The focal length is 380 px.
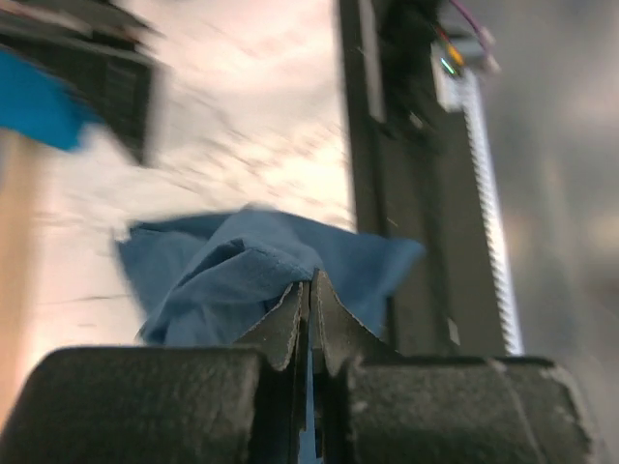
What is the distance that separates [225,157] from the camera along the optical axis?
47.4 centimetres

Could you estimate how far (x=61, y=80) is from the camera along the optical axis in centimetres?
23.2

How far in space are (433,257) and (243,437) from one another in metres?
0.409

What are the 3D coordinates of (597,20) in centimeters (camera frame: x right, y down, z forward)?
(35.9, -27.0, 47.7)

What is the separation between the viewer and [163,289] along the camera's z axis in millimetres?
417

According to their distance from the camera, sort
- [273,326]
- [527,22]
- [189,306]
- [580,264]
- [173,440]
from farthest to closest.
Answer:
[527,22] > [580,264] > [189,306] > [273,326] > [173,440]

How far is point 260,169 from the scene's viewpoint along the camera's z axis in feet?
1.528

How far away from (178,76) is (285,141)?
18.1 centimetres

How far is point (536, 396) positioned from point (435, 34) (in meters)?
0.419

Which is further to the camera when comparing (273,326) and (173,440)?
(273,326)

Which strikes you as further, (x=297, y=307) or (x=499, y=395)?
(x=297, y=307)

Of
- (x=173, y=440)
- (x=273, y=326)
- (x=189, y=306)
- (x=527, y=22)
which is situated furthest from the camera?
(x=527, y=22)

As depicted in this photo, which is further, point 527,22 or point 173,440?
point 527,22

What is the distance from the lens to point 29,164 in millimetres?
467

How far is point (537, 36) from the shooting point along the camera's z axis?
0.480m

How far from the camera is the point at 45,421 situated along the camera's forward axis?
0.031 m

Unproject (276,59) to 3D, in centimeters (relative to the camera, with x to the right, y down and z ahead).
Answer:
(-5.2, -23.2, 50.2)

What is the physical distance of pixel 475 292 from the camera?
40.5 cm

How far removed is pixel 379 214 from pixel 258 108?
20.7 centimetres

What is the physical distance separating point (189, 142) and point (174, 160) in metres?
0.030

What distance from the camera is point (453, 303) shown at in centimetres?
40.5

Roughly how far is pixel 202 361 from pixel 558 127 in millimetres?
529

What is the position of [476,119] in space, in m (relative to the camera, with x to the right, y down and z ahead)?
(0.195, -0.138, 0.454)
